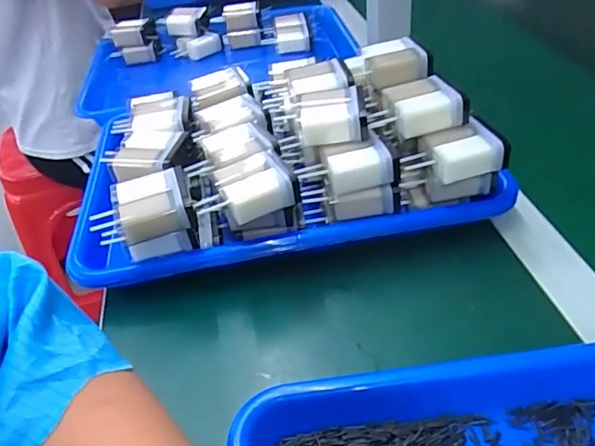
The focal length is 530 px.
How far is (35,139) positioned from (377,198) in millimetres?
825

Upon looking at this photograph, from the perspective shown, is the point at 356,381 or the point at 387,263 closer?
the point at 356,381

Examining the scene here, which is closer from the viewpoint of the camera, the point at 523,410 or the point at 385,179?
the point at 523,410

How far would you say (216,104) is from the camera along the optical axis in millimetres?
440

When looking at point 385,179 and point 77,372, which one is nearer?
point 77,372

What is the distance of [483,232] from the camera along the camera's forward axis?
0.395 m

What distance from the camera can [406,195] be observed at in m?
0.402

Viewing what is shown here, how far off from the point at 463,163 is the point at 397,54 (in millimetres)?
127

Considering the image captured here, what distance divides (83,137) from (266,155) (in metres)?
0.676

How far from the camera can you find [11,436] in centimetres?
21.9

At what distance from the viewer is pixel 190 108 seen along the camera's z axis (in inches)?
17.30

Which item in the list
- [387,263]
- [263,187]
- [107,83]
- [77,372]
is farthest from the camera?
[107,83]

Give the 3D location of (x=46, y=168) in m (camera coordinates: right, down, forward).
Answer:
(-0.483, -0.104, 1.013)

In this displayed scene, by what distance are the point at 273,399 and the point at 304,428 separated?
0.023 metres

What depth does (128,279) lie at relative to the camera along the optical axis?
0.362 m

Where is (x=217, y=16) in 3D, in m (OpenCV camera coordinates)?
(-0.109, -0.282, 0.717)

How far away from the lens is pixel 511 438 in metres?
0.273

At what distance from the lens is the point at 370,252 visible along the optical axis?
394mm

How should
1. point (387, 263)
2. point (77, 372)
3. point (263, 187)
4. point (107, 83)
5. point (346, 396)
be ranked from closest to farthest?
point (77, 372), point (346, 396), point (263, 187), point (387, 263), point (107, 83)

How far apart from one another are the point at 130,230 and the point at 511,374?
0.789ft

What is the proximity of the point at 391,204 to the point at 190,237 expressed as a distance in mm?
143

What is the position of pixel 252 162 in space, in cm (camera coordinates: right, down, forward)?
(-3.1, -4.2, 36.7)

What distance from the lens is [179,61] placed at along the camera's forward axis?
71.6 cm
